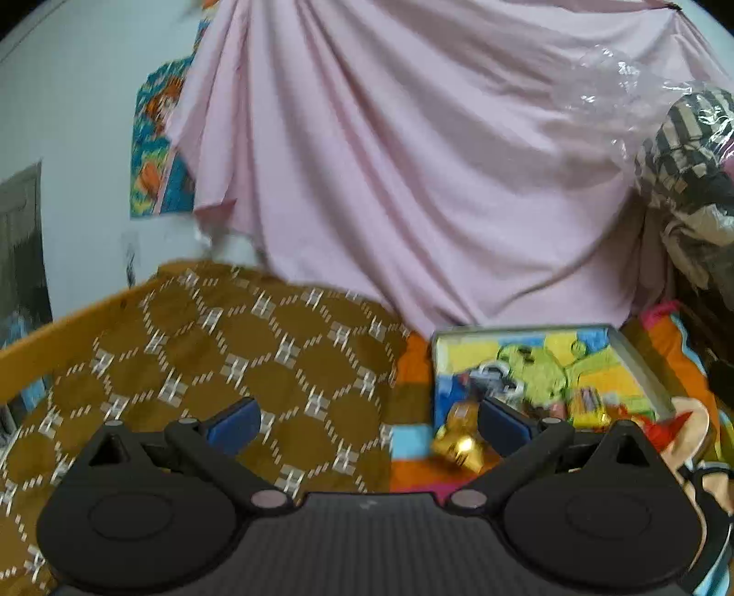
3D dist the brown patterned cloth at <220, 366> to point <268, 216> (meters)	0.28
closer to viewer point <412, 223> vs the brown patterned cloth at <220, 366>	brown patterned cloth at <220, 366>
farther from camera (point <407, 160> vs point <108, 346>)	point <407, 160>
